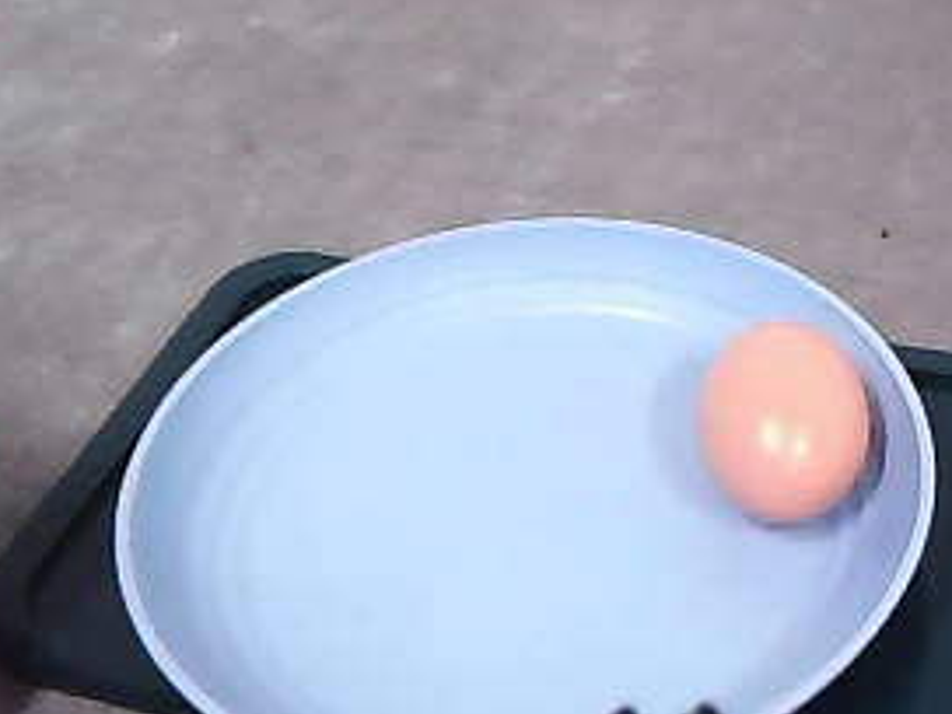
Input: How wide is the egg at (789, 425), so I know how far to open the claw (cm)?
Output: My estimate is 4.2 centimetres.
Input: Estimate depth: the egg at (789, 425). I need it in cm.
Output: 37.9 centimetres from the camera.
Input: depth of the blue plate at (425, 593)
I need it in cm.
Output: That's 39.2 centimetres.
